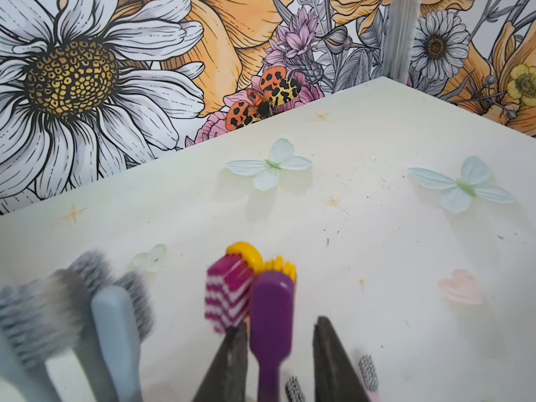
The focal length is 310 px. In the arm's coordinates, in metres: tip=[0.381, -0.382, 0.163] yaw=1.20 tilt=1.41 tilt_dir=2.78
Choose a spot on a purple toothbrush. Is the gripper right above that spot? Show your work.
Purple toothbrush: at (270, 327)
Where the gripper would land: (283, 338)
Offset right in the image ~ -0.003 m
Offset up in the image ~ -0.002 m
Image right, in the arm's axes = (cos(yaw), sin(yaw)) = (cos(1.20), sin(1.20)) = (0.362, 0.932)
Image up, in the arm's axes = (-sin(yaw), cos(yaw)) = (-0.932, 0.362)
Move = offset right * image right + offset up * image up = -0.003 * (0.362, 0.932) + (-0.002) * (-0.932, 0.362) = (0.001, -0.004) m
Target = tip + move = (0.381, -0.382) + (0.001, -0.004) = (0.382, -0.386) m
Distance to move = sqrt(0.001**2 + (-0.004)**2) = 0.004 m
Lined up (within 0.02 m)? 0.004 < 0.02, so yes
